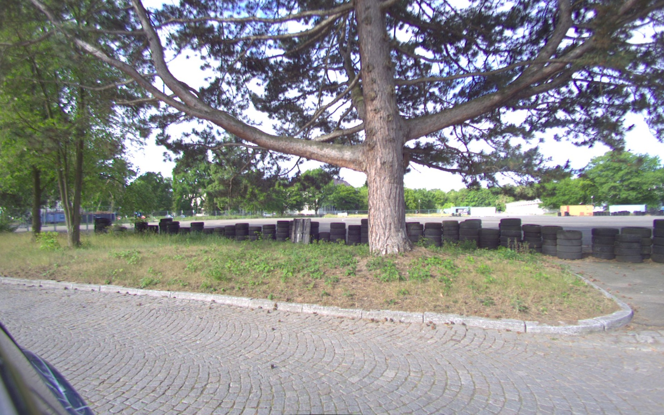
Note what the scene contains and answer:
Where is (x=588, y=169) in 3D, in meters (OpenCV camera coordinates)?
(6.05, -0.84, 7.96)

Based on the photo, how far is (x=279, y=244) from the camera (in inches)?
514

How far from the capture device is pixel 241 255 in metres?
9.85

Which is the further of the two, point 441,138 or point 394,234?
point 441,138

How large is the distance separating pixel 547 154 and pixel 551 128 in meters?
4.60

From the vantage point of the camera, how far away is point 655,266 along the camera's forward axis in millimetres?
8740

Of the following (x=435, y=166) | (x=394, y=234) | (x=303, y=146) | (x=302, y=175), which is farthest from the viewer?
(x=302, y=175)

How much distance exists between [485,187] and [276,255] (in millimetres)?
8367

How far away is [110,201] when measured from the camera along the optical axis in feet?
46.9

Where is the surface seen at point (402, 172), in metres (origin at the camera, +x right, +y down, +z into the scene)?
(1.72, -0.74, 7.86)

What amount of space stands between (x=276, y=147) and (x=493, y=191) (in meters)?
8.52

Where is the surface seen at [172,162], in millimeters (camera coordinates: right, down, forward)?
(-6193, -1725, 13858)

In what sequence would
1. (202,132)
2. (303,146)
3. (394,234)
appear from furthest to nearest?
(202,132) → (303,146) → (394,234)

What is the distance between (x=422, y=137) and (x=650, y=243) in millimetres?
7051

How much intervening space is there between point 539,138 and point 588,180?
139 centimetres

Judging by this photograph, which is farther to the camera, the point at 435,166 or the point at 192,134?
the point at 192,134

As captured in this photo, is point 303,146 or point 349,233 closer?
point 303,146

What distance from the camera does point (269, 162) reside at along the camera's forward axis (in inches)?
522

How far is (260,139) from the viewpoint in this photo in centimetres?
910

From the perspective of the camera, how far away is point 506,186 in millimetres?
12580

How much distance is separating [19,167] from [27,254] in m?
3.36

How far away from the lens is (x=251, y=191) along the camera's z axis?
13.7 metres

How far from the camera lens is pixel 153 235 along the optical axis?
1619cm
